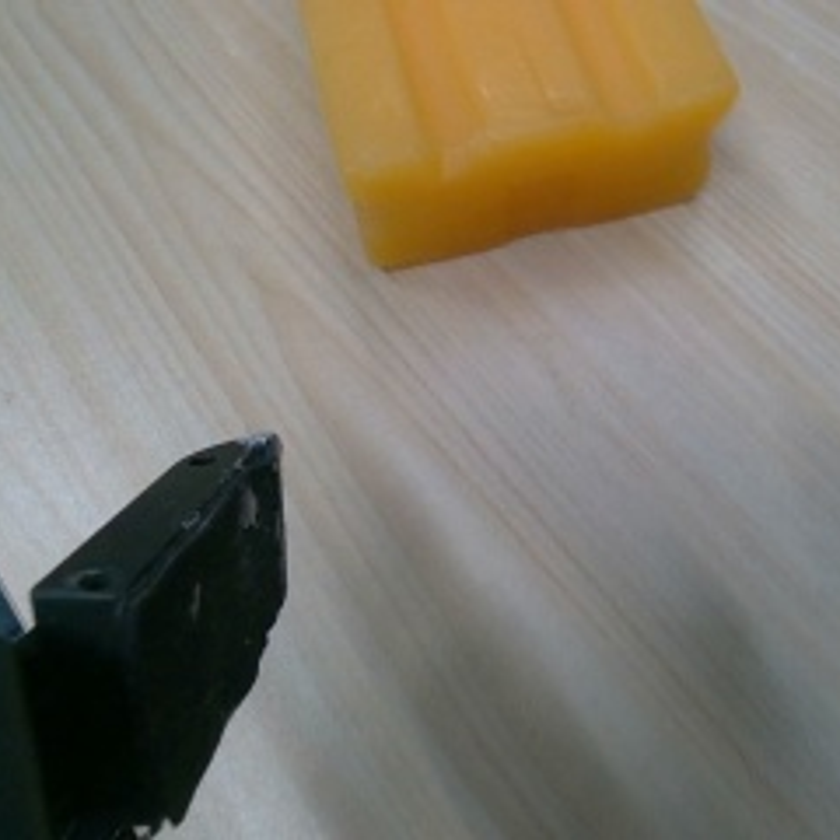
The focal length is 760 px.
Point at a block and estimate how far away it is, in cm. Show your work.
Pixel: (523, 113)
Edge pixels: (329, 139), (719, 55)
Size in pixels = sqrt((719 - 329)^2 + (139 - 55)^2) = 399 px
Actual size ≈ 7.2 cm
Distance from the camera = focal length * actual size / size in pixels = 760 * 7.2 / 399 = 13.7 cm
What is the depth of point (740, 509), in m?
0.136
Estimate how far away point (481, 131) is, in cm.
13.2
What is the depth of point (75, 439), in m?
0.143
